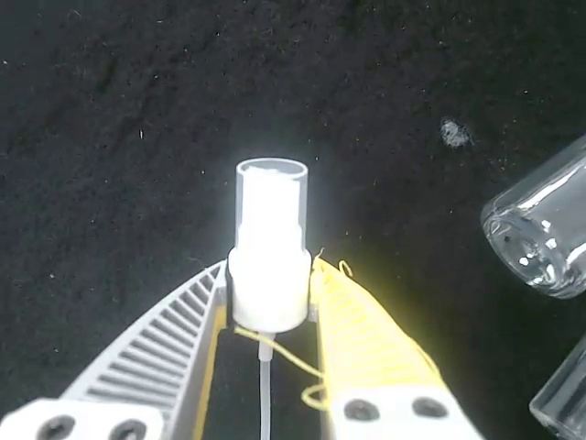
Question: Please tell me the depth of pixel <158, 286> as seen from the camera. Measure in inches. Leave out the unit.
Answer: 7.1

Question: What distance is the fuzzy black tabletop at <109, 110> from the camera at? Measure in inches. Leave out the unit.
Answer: 7.6

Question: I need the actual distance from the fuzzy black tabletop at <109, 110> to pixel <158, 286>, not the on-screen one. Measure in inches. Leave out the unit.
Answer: 3.3

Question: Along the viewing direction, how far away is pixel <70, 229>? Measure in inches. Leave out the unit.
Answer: 7.3

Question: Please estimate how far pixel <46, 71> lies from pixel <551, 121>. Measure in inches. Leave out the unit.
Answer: 8.9

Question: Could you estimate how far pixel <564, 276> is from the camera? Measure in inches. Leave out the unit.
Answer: 5.5

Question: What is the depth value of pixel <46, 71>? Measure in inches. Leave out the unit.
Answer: 7.8

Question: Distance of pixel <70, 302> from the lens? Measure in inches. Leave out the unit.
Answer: 7.2

